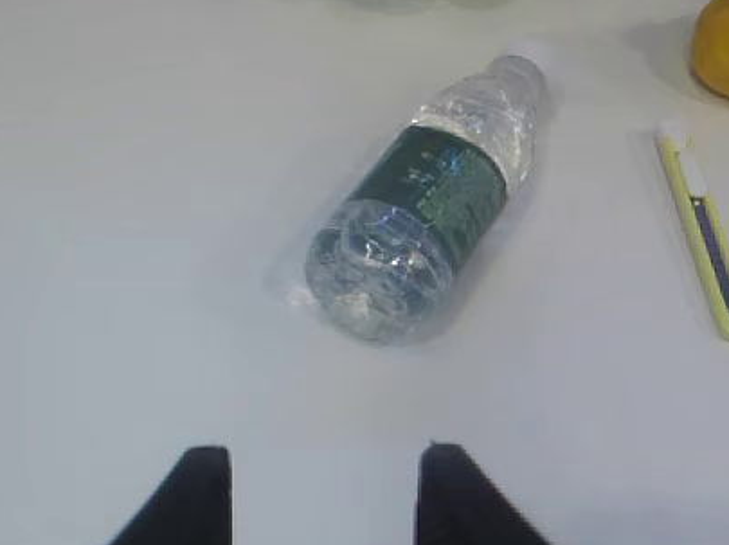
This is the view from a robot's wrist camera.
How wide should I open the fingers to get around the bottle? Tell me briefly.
The bottle: about 54 millimeters.
